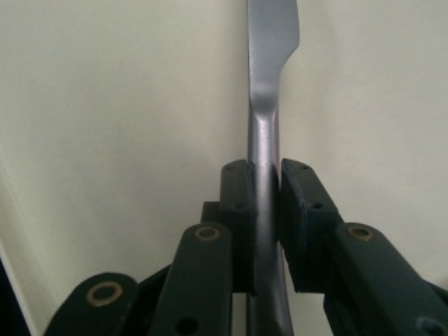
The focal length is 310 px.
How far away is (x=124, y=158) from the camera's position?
16.1cm

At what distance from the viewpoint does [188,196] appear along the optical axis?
152 millimetres

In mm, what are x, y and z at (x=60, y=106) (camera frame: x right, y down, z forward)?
(-90, -34, 172)

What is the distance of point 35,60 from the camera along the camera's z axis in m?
0.180

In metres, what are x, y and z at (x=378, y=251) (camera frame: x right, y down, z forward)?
(0.033, 0.018, 0.062)

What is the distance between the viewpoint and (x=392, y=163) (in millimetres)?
138

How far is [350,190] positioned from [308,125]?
3.7 centimetres

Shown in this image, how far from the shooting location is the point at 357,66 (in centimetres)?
14.8

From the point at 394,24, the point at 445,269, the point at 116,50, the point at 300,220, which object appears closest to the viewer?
the point at 300,220

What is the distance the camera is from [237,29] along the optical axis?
6.38 inches

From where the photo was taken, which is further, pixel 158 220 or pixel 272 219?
pixel 158 220

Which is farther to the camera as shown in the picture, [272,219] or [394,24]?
[394,24]

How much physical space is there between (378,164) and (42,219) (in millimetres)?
171

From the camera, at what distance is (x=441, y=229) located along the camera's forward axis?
5.10 inches

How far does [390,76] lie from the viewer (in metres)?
0.144

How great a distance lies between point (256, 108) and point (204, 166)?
6.2cm

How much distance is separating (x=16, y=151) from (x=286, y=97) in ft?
0.493

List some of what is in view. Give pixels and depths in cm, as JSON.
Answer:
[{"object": "metal knife", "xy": [269, 105], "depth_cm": 9.7}]
